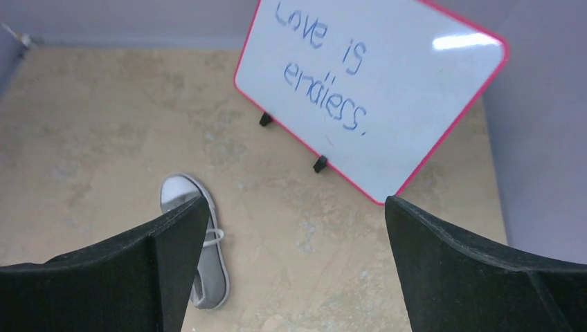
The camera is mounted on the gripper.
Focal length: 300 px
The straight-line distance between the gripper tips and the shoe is 448 millimeters.
